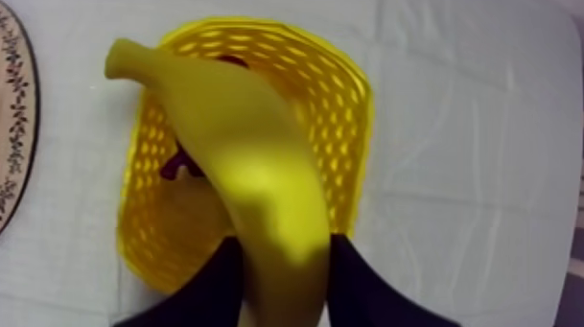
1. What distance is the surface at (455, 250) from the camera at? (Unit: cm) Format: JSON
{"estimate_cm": 43.6}
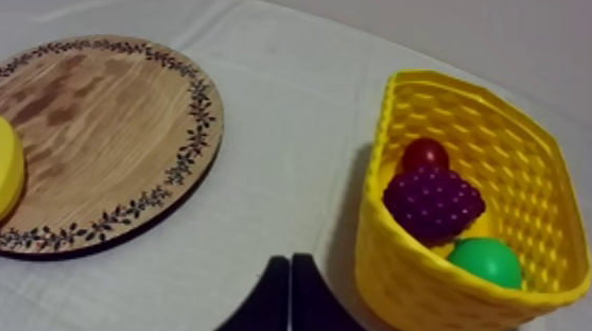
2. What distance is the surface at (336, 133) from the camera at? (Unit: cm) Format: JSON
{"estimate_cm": 41.9}
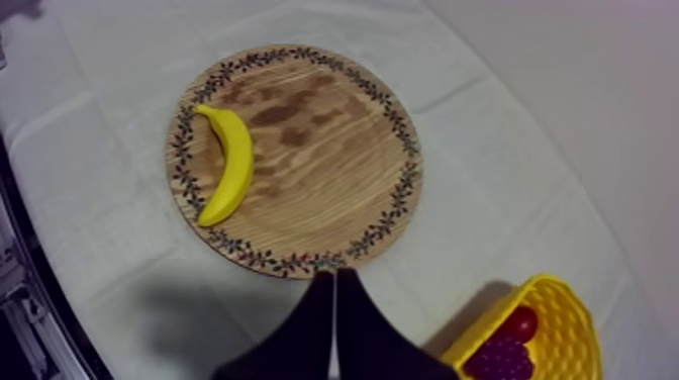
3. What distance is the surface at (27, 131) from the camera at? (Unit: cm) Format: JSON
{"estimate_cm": 35.4}
